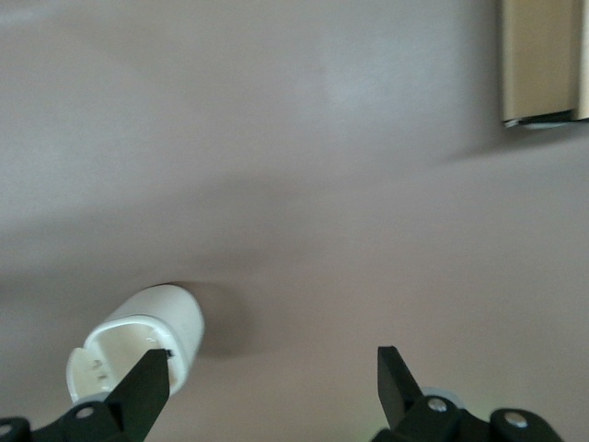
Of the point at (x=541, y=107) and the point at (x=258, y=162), the point at (x=258, y=162) is lower.
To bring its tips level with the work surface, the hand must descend 0.417 m.
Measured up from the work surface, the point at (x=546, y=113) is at 0.095 m.
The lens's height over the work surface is 0.554 m.
